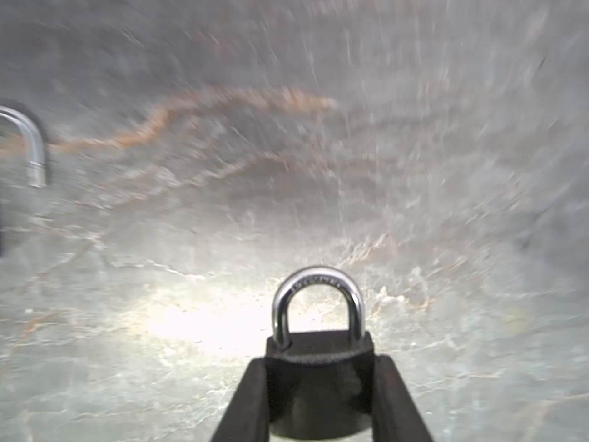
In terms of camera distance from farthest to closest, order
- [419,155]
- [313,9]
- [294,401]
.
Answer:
[419,155]
[313,9]
[294,401]

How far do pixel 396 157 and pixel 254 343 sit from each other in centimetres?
13.7

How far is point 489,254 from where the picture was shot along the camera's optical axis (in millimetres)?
202

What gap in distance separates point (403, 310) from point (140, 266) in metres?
0.161

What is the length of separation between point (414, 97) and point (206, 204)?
0.451 feet

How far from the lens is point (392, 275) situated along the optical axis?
0.195m

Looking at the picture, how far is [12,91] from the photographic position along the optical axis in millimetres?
156

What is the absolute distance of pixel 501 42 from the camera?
0.597 ft

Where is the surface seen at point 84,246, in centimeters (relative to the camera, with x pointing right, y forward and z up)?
(-11.0, 17.0, -1.2)

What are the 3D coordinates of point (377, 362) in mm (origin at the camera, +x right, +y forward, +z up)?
(24, 89, -38)

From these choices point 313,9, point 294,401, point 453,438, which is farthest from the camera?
point 453,438

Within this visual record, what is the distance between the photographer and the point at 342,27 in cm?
16.9

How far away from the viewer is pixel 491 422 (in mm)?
222

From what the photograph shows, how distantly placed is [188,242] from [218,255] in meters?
0.017

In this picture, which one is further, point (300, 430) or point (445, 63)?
point (445, 63)

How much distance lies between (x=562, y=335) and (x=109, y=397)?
30.6 cm

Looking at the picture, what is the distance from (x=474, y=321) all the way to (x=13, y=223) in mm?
277

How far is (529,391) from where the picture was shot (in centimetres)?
22.3

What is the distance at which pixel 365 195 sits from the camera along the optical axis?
185 millimetres

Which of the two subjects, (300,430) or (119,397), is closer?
(300,430)

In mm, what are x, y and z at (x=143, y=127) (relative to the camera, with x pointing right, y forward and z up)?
(-79, 165, 46)

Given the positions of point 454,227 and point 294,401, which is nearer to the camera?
point 294,401

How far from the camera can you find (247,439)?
2.69 inches
